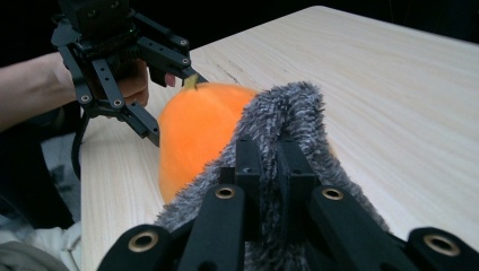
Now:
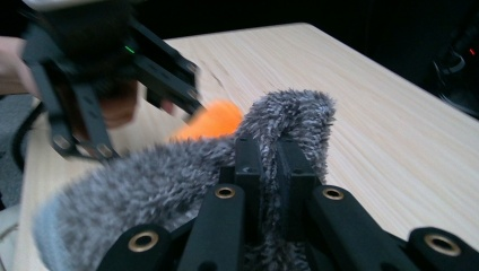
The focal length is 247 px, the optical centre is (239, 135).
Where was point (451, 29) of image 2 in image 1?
out of view
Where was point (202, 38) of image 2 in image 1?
[214, 44]
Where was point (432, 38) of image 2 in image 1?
out of view
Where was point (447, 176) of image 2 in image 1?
out of view
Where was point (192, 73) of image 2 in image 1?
moved
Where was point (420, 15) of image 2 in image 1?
out of view
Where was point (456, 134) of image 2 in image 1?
out of view
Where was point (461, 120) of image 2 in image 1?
out of view
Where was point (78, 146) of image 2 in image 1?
moved
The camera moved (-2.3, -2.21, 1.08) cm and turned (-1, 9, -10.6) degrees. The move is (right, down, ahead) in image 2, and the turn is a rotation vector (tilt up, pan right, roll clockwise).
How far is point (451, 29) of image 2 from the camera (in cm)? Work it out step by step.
Same point in image 1: out of view, so can't triangulate
Depth ≈ 130.2 cm
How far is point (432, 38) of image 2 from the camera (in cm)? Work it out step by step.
Same point in image 1: out of view, so can't triangulate
Depth ≈ 134.7 cm
